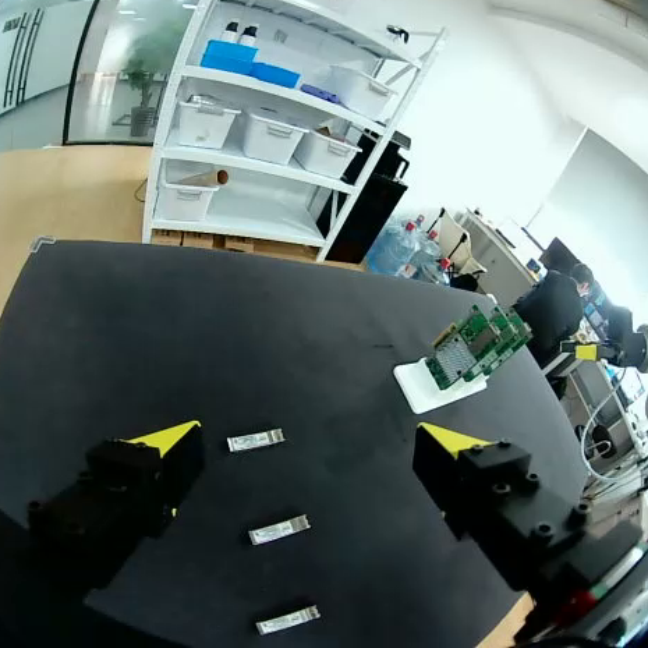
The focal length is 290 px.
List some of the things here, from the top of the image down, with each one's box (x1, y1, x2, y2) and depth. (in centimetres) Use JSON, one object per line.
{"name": "blue plastic bin", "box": [249, 63, 301, 88], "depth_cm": 95.4}
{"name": "white storage bin", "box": [329, 65, 397, 120], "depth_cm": 116.8}
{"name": "white metal shelf", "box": [181, 65, 386, 134], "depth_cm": 109.2}
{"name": "white storage bin", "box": [178, 100, 241, 149], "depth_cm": 107.2}
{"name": "white storage bin", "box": [242, 109, 308, 164], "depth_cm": 121.2}
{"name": "white metal shelf", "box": [162, 130, 354, 194], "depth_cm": 121.6}
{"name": "white storage bin", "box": [294, 131, 362, 178], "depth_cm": 136.2}
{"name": "cardboard tube", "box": [176, 170, 229, 187], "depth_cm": 126.4}
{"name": "white storage bin", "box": [156, 176, 219, 222], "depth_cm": 129.4}
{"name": "white metal shelf", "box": [152, 187, 325, 247], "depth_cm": 163.2}
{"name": "white plastic stand", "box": [393, 358, 486, 414], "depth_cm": 41.3}

